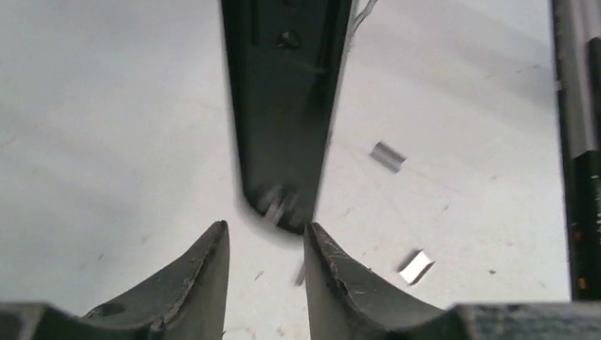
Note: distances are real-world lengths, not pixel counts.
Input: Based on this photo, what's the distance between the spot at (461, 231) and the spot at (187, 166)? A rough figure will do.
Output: 215 millimetres
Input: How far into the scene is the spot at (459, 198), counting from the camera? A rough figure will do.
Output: Its depth is about 340 millimetres.
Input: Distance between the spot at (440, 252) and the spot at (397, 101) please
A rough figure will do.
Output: 135 millimetres or so.
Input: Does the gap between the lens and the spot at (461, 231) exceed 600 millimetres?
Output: No
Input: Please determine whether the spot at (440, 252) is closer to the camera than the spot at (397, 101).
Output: Yes
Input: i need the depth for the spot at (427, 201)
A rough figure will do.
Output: Looks like 329 millimetres.
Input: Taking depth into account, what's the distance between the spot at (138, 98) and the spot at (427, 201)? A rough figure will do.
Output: It's about 234 millimetres.
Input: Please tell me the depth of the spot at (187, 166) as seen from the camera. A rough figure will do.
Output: 277 millimetres, roughly.
